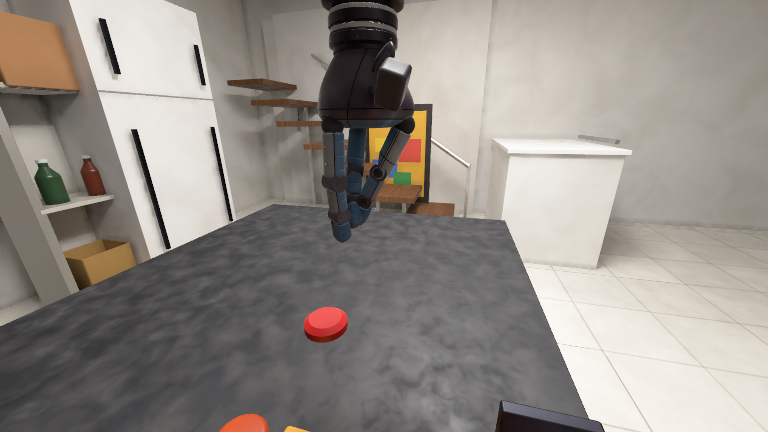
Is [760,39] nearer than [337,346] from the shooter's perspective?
No

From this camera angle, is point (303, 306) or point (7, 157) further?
point (7, 157)

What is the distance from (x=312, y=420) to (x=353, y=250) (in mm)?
464

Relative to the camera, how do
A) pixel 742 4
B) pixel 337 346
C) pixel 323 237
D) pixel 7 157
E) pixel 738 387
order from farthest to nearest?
pixel 742 4, pixel 7 157, pixel 738 387, pixel 323 237, pixel 337 346

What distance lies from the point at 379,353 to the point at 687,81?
378.6cm

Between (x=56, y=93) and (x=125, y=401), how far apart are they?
2.184 m

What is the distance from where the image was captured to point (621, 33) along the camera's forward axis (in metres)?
2.560

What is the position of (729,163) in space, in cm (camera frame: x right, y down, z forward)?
(329.8, -50.1, 265.7)

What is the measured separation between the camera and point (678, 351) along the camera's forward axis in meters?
1.354

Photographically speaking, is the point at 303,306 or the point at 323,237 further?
the point at 323,237

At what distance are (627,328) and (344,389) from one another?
1.817 m

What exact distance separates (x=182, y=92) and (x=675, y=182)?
14.779 feet

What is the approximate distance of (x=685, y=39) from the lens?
2.464 m

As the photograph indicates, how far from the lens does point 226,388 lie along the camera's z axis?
1.238 feet

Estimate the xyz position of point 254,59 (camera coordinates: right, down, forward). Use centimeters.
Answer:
(-164.2, -198.5, 352.9)

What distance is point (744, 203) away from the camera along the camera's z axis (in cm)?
272.3

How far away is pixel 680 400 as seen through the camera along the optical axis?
1.121m

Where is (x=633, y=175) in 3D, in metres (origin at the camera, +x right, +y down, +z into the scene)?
(2.586, -0.420, 2.885)

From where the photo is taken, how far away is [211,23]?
298.4 centimetres

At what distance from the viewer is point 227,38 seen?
10.485 ft

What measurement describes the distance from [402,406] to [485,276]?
370 mm

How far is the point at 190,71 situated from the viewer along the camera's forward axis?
2.052 metres

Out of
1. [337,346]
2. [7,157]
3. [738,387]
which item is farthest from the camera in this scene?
[7,157]
